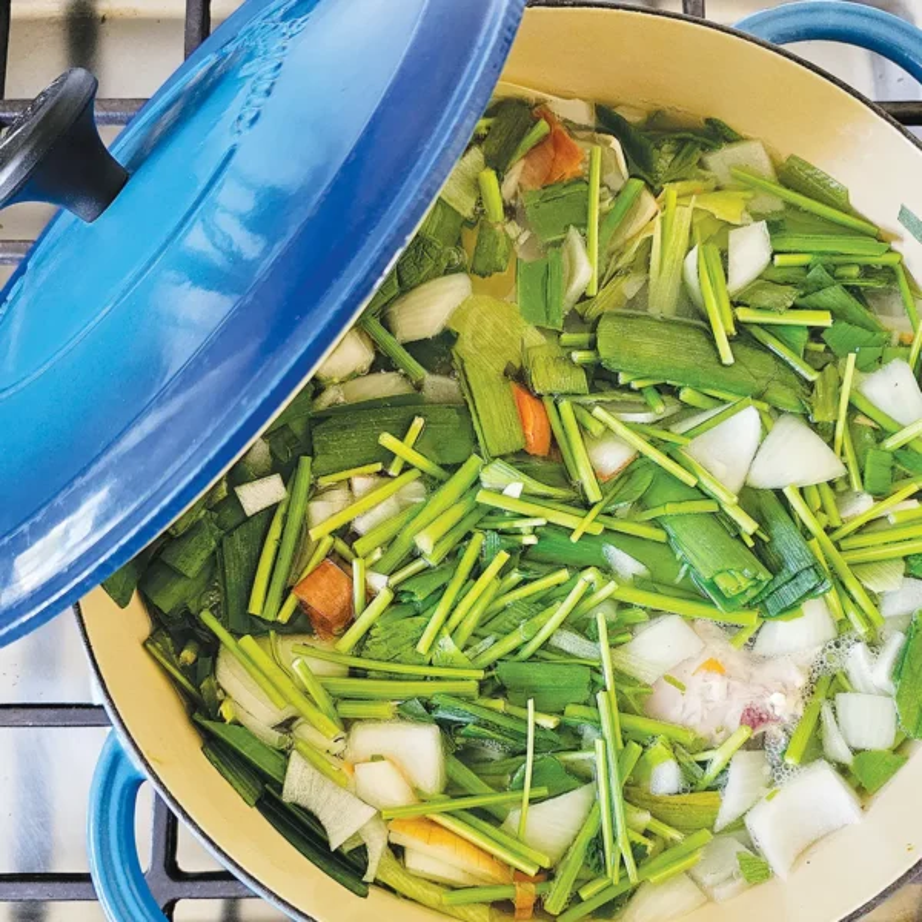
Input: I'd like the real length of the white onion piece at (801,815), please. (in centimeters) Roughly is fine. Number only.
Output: 3
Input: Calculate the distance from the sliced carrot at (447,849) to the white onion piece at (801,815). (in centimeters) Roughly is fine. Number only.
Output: 11
